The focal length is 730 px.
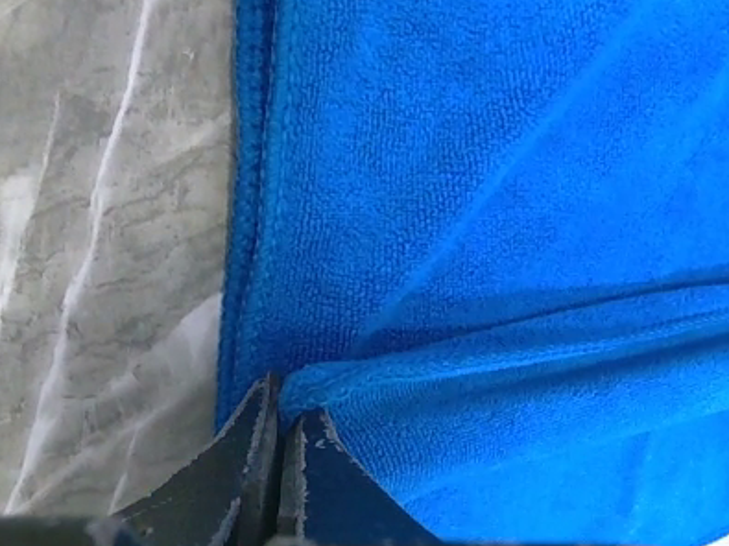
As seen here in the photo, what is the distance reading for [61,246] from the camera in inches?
4.89

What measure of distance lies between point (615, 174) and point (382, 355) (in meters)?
0.08

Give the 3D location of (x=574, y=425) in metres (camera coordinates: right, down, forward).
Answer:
(0.061, 0.044, 0.210)

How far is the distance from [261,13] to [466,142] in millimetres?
57

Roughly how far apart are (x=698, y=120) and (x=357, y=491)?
0.17 m

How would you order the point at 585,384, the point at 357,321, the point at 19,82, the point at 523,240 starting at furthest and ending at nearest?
the point at 585,384 → the point at 523,240 → the point at 357,321 → the point at 19,82

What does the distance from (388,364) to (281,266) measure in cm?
3.9

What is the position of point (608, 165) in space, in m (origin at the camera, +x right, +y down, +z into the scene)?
(0.064, -0.028, 0.196)

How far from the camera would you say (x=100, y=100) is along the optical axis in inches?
4.76

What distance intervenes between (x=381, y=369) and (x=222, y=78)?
0.07 meters

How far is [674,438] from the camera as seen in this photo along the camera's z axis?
0.26 m

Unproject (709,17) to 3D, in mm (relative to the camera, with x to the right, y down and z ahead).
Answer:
(90, -67, 198)

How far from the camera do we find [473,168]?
0.17 metres

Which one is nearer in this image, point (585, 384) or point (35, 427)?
point (35, 427)

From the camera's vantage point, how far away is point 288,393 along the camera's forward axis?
5.65 inches

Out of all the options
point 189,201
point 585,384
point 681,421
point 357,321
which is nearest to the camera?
point 189,201

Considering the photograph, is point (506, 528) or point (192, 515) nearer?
point (192, 515)

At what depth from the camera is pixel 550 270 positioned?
0.649 feet

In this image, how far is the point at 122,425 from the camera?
141mm

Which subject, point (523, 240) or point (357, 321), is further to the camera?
point (523, 240)

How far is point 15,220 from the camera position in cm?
11.9

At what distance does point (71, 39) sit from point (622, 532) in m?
0.24

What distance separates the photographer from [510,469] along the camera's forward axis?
0.21 m
